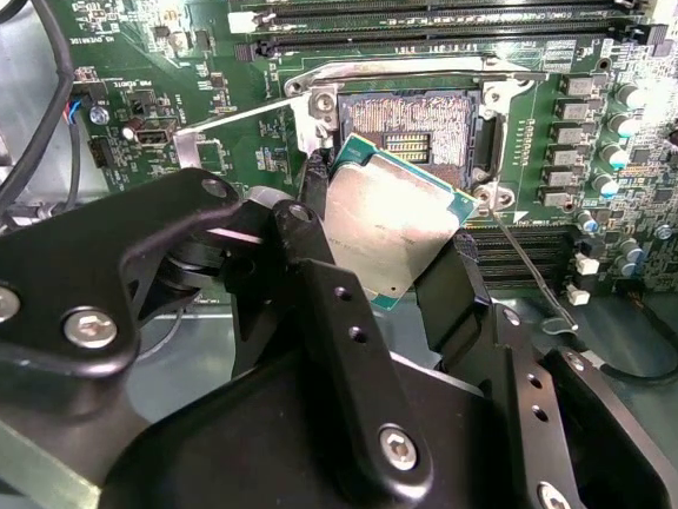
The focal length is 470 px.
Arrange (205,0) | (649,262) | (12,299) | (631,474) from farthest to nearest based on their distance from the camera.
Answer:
(649,262) > (205,0) > (631,474) > (12,299)

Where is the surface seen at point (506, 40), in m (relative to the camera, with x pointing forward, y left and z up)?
(0.178, -0.066, 0.084)

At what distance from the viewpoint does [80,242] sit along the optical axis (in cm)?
7.6

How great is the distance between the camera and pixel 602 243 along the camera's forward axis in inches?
8.42

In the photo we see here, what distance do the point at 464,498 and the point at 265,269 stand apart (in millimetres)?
64

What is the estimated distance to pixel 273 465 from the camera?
0.201ft

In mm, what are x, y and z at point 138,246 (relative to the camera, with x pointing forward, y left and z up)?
(81, 35, 1)

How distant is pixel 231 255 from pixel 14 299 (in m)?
0.053

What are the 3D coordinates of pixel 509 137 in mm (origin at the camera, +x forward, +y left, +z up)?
(202, -75, 52)

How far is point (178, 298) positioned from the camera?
10.9 cm

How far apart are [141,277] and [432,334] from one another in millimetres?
83

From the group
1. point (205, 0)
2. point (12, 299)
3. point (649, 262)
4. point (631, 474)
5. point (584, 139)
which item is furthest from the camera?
point (649, 262)

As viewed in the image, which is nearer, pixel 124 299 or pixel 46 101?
pixel 124 299

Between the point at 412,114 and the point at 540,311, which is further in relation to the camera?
the point at 540,311

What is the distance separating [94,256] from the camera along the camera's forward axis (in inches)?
2.95

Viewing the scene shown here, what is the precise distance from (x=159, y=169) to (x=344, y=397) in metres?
0.184

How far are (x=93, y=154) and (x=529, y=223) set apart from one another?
209 mm

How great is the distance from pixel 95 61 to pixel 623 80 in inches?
8.59

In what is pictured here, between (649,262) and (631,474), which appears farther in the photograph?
(649,262)

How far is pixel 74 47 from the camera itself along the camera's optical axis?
0.188 metres

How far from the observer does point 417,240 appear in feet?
0.484

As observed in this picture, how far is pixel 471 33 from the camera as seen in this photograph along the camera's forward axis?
0.581ft

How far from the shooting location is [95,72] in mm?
194
